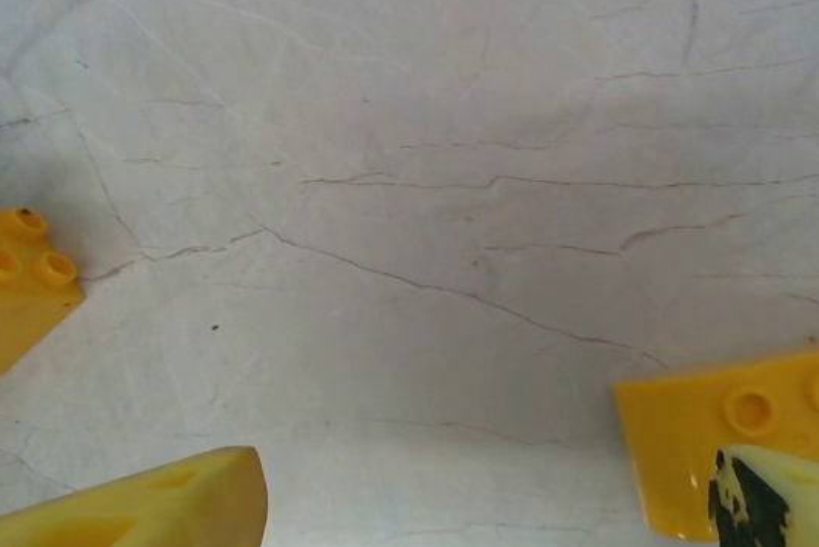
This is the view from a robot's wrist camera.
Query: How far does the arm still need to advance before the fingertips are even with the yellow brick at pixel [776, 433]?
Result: The yellow brick at pixel [776, 433]: 2.0 centimetres.
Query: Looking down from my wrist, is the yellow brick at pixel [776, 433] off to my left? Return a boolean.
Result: false
